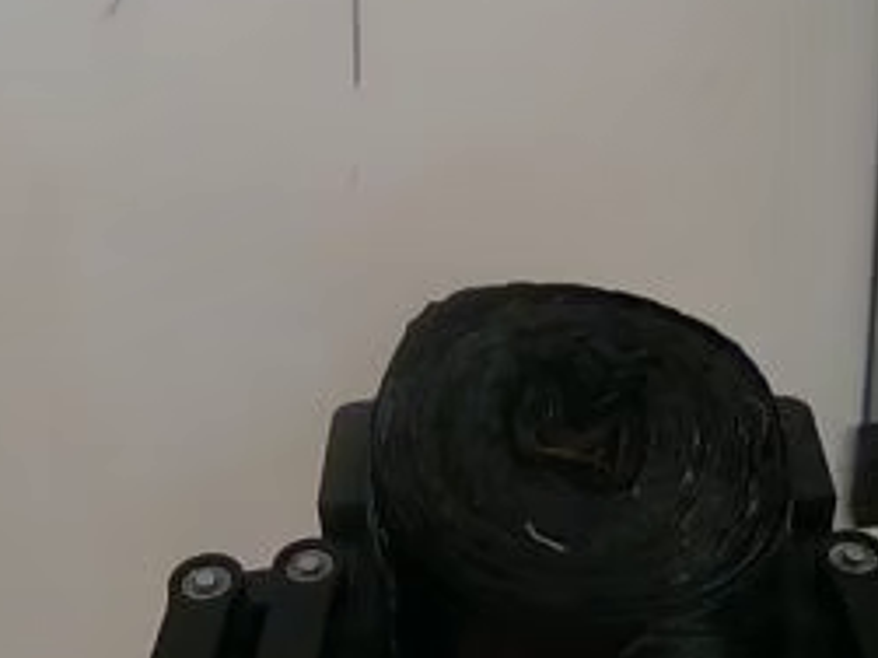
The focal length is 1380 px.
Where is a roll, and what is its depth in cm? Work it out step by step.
Location: (585, 439)
Endpoints: (374, 528), (794, 505)
Span in the image = sqrt((794 - 374)^2 + (528 - 505)^2) = 421 px
Physical span ≈ 4.7 cm
Depth = focal length * physical span / span in the image = 1380 * 4.7 / 421 = 15.4 cm
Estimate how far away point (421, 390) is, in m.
0.16
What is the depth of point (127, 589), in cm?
32.6
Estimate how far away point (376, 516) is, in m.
0.16
